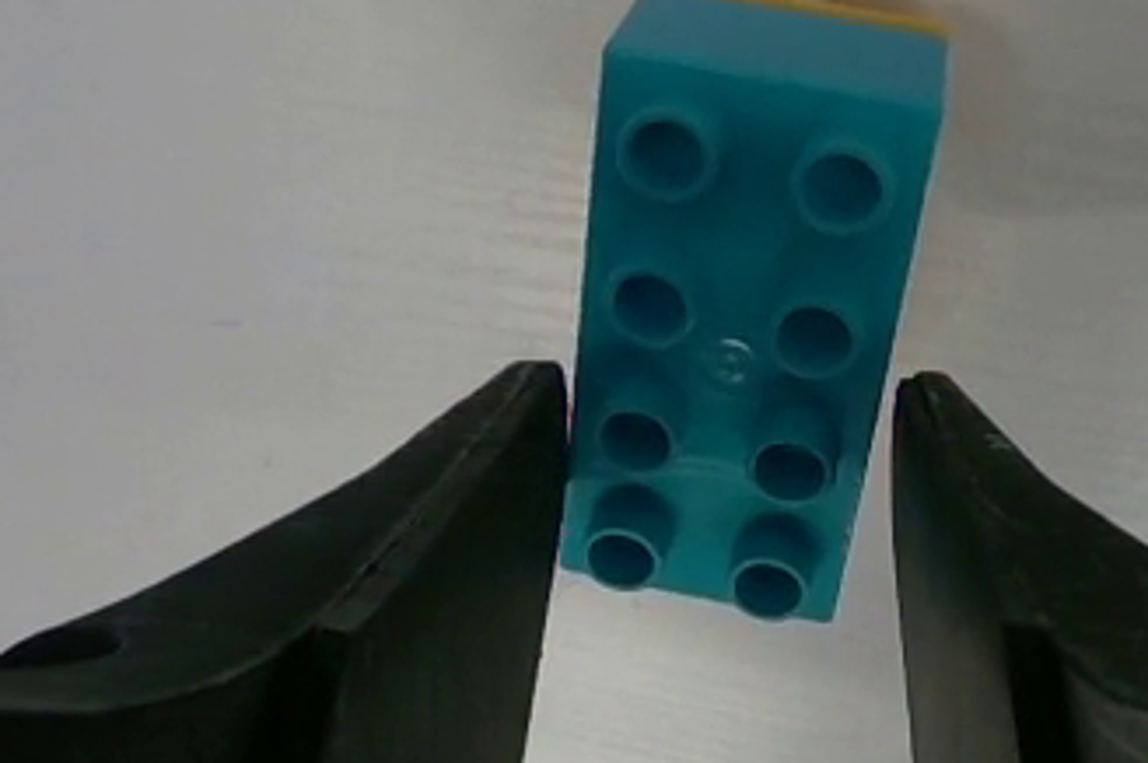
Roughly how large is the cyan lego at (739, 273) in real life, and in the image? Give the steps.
Physical size ~ 6.4 cm
Edges: (681, 591), (787, 10)
Apparent size = sqrt((787 - 681)**2 + (591 - 10)**2) = 591 px
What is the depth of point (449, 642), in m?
0.10
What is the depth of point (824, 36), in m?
0.13
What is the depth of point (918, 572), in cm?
12.0
